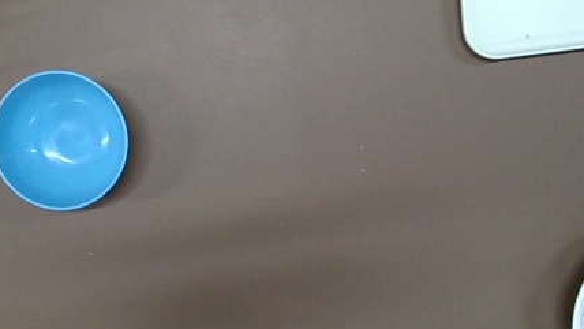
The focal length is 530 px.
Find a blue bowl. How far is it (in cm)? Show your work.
Pixel: (60, 138)
Opposite edges: (59, 70), (59, 210)
Size in the image = 210 - 70 = 140 px
Real size ≈ 13.9 cm
Distance from the camera = focal length · real size / size in the image = 530 · 13.9 / 140 = 52.6 cm
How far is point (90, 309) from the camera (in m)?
0.58
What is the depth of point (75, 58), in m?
0.55
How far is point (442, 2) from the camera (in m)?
0.54
